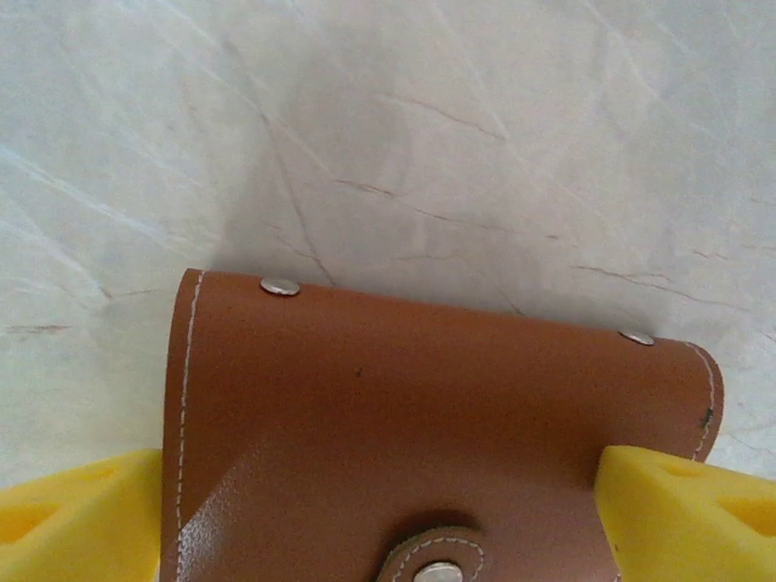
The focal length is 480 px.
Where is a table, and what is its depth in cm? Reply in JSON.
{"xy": [424, 121], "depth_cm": 8.6}
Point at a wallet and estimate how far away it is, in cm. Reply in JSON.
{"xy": [424, 400], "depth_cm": 8.1}
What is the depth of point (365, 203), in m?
0.09
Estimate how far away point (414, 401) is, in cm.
8.1
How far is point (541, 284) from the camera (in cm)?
10.2
